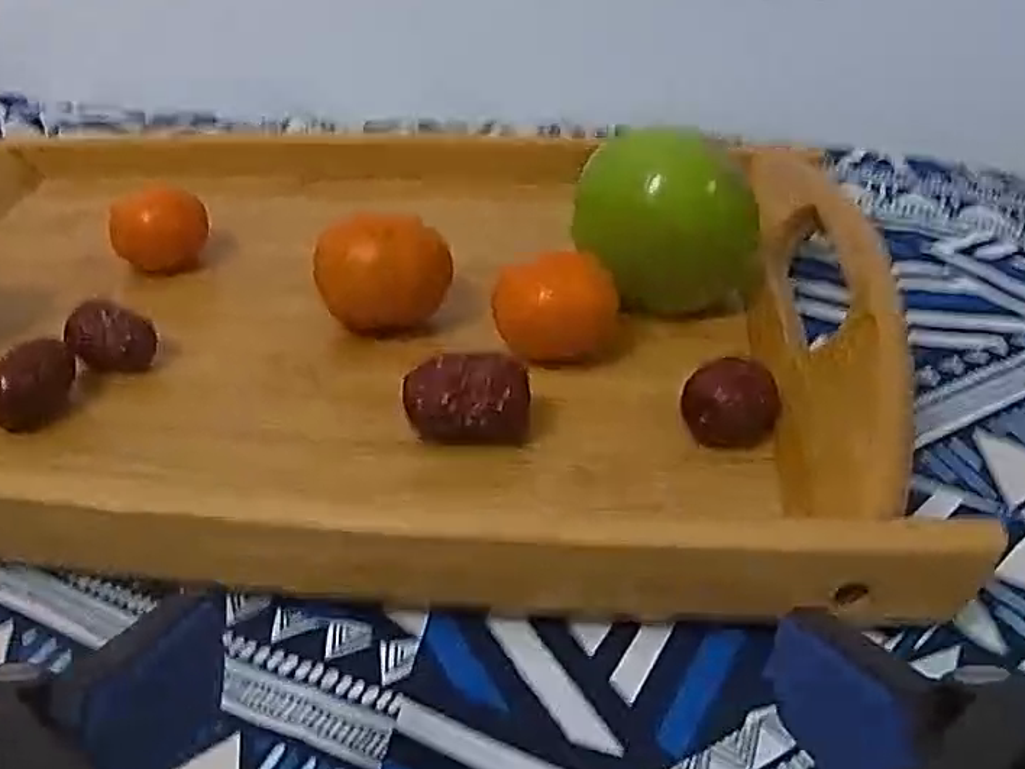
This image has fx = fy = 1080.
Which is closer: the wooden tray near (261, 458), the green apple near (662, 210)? Comparing the wooden tray near (261, 458) with the green apple near (662, 210), the nearer to the camera is the wooden tray.
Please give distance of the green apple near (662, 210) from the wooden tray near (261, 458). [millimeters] The green apple near (662, 210) and the wooden tray near (261, 458) are 132 mm apart.
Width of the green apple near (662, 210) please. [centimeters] In reality, the green apple near (662, 210) is 5.5 cm wide.
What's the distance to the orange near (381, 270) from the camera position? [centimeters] The distance from the camera to the orange near (381, 270) is 30.3 cm.
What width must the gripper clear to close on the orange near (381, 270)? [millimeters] Side to side, the width of the orange near (381, 270) is about 40 mm.
